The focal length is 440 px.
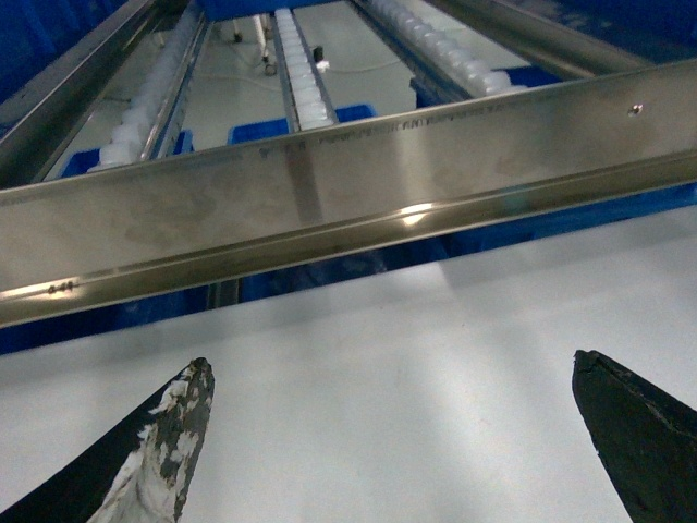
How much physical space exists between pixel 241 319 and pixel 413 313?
150 mm

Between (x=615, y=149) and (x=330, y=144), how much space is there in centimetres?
20.5

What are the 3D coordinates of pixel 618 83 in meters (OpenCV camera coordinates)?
(0.161, -0.117, 0.272)

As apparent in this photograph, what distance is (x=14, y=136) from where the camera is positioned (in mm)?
322

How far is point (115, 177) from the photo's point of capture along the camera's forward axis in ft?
0.793

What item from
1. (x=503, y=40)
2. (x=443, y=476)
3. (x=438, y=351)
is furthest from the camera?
(x=503, y=40)

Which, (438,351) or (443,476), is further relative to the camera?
(438,351)

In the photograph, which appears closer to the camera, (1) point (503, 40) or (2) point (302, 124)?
(2) point (302, 124)

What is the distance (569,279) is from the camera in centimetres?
39.3

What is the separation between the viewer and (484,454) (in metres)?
0.303

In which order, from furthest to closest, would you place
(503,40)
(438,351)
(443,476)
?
(503,40) → (438,351) → (443,476)

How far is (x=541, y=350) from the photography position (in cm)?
35.1

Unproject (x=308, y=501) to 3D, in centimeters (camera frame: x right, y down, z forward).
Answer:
(-3.4, 15.4, 29.1)

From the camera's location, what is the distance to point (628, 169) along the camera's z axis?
12.81 inches

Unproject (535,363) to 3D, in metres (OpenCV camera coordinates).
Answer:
(0.137, 0.073, 0.344)

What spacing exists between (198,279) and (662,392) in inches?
11.09

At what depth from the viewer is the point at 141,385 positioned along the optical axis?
35.2cm

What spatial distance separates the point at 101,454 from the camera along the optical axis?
6.8 cm

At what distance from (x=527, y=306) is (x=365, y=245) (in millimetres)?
158

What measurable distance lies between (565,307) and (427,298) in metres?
0.117

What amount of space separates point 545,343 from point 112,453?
0.343 meters

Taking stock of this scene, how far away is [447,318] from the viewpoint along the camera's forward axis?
0.374 m

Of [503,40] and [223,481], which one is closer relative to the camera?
[223,481]
